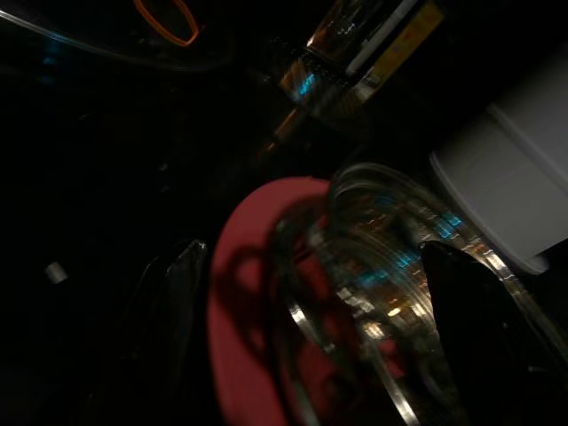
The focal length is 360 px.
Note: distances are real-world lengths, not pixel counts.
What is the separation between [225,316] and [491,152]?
1.406 ft

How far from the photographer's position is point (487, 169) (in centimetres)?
43.2

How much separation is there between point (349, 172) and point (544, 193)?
1.127ft

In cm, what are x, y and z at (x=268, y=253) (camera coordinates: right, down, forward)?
(-0.7, 1.6, 13.8)

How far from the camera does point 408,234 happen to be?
0.187 meters

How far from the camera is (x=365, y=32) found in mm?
329

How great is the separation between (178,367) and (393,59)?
18.26 inches

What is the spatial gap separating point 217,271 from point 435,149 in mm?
478

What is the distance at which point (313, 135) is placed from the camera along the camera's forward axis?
0.277 meters

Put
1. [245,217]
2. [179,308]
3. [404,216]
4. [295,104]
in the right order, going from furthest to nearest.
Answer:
[295,104], [404,216], [245,217], [179,308]

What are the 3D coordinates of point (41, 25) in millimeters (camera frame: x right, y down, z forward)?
(-112, -85, 165)

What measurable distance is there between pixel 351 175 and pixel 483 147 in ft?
1.137

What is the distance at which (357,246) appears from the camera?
175mm

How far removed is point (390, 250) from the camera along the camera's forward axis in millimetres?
180

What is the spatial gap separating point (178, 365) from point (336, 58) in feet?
1.066

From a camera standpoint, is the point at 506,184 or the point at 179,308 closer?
the point at 179,308

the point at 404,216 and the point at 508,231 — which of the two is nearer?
the point at 404,216

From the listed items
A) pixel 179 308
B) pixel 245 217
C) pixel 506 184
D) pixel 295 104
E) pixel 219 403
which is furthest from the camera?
pixel 506 184

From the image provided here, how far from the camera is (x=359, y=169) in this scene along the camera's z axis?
0.572 feet

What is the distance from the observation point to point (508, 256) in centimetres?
43.9

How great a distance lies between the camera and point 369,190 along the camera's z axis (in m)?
0.178

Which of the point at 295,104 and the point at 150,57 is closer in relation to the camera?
the point at 150,57

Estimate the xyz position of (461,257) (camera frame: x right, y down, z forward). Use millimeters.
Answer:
(44, 12, 90)
